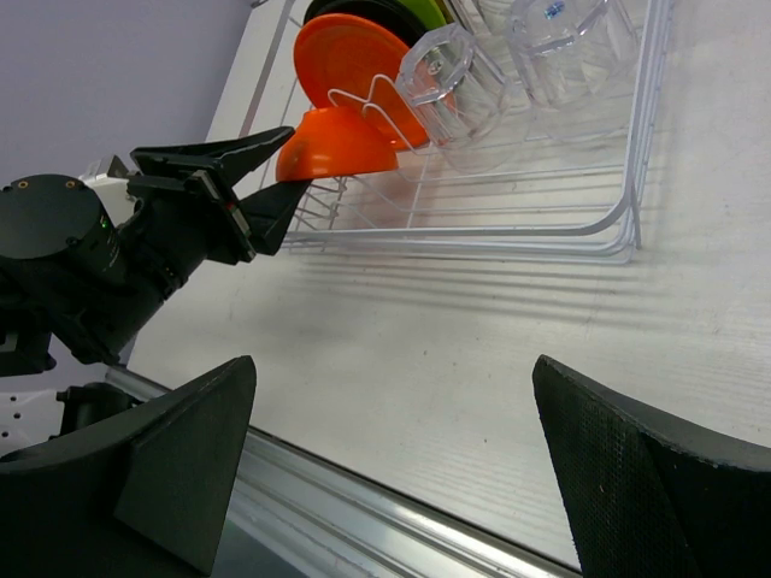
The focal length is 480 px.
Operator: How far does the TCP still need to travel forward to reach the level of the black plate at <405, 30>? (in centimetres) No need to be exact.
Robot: 33 cm
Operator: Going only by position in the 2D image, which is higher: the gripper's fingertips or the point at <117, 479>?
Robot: the gripper's fingertips
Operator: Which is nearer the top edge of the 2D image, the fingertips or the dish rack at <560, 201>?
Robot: the dish rack at <560, 201>
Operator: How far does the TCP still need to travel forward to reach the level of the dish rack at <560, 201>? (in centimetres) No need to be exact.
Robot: 21 cm
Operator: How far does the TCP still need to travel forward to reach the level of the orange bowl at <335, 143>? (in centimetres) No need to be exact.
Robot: 26 cm
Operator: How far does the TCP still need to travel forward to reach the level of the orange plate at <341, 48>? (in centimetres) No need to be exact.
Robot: 35 cm
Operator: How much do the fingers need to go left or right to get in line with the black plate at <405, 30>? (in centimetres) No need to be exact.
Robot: right by 1 cm
